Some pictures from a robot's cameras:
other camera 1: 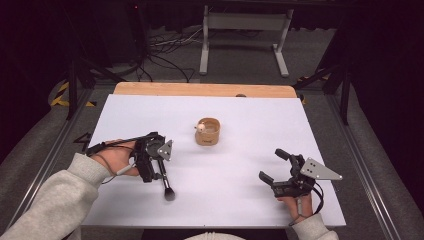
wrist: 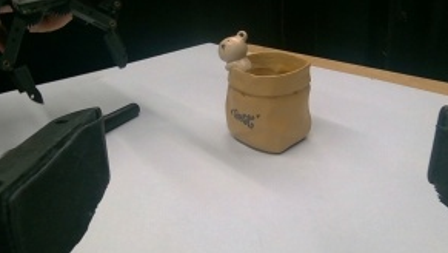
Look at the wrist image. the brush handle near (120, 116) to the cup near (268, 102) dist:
19.4 cm
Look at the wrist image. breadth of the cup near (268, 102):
7.9 cm
